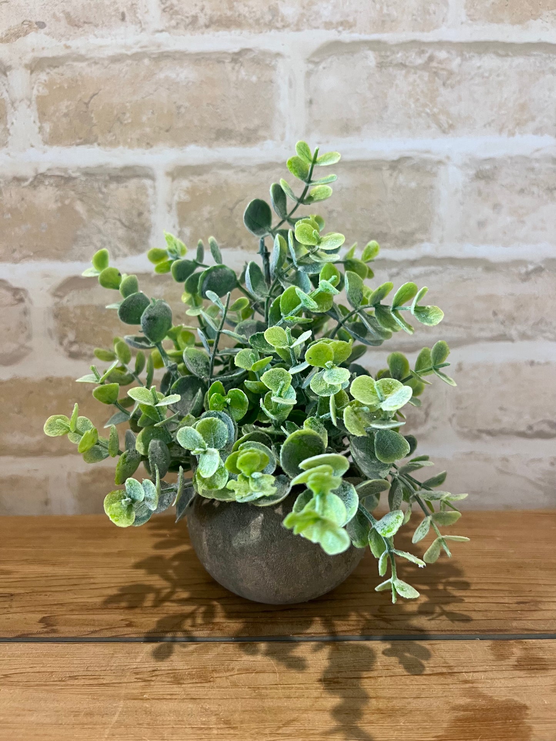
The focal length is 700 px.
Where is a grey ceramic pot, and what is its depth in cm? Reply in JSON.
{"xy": [263, 552], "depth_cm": 37.5}
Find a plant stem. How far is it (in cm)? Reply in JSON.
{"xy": [217, 340], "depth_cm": 39.4}
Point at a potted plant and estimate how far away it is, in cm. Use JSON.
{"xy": [271, 405], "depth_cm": 36.1}
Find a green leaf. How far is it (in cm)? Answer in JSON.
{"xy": [299, 450], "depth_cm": 33.4}
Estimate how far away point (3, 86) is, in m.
0.509
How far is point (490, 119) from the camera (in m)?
0.517
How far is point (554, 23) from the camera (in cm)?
50.3
